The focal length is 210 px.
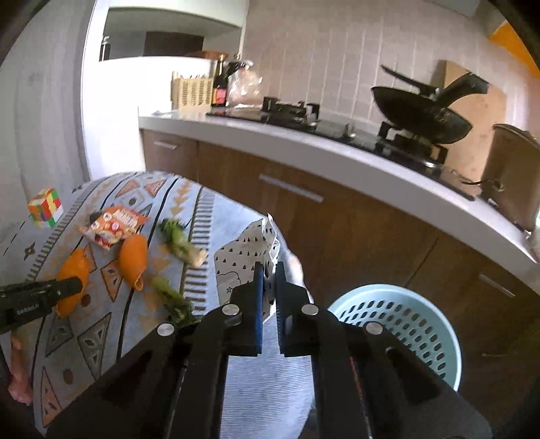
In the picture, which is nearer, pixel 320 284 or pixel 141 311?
pixel 141 311

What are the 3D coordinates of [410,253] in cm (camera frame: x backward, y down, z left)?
(-31.5, 6.2, -25.8)

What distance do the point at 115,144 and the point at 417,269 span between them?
3.287 feet

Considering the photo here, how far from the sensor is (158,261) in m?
0.227

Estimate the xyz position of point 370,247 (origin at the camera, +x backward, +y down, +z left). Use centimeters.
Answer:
(-36.1, 5.3, -19.3)

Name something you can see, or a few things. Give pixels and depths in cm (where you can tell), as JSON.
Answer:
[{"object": "light blue perforated bin", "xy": [401, 334]}, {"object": "white spotted paper napkin", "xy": [243, 253], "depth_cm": 15.4}]

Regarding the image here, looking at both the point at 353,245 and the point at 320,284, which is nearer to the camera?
the point at 353,245

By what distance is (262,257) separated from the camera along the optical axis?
0.135 metres

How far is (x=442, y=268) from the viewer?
280 millimetres

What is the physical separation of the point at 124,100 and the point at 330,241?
2.770ft

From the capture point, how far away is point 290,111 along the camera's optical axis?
0.606 m

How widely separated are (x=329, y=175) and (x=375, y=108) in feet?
2.017

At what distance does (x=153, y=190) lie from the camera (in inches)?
13.37

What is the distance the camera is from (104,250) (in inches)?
8.74

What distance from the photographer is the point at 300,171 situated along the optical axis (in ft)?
1.236

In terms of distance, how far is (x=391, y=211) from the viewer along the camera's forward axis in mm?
308

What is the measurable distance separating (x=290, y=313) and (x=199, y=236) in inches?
8.74

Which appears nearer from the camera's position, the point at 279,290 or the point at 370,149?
the point at 279,290
